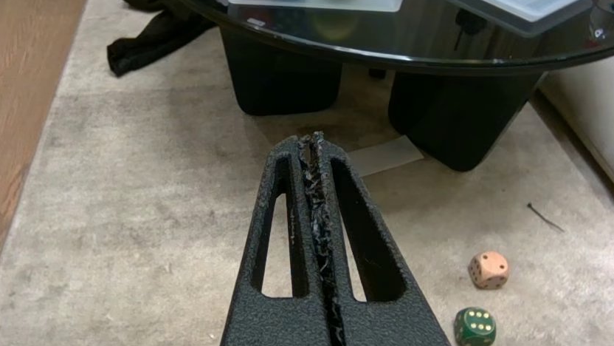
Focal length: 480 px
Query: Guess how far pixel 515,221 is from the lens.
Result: 969 mm
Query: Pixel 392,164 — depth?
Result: 1051 mm
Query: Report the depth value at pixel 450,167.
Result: 1048 mm
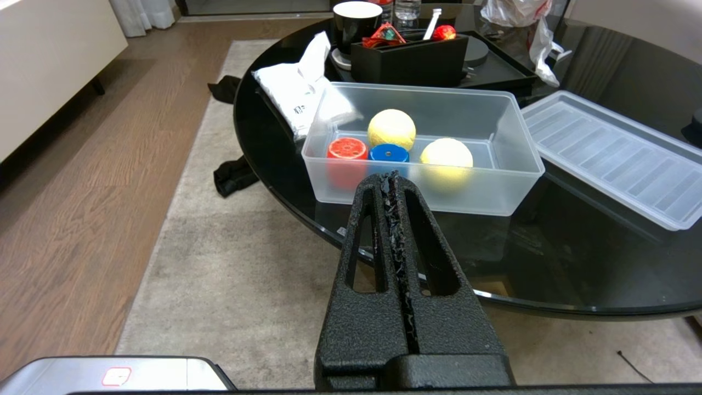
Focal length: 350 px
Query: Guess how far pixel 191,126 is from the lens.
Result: 1290 mm
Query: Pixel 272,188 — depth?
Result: 458 mm
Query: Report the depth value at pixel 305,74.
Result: 516 mm
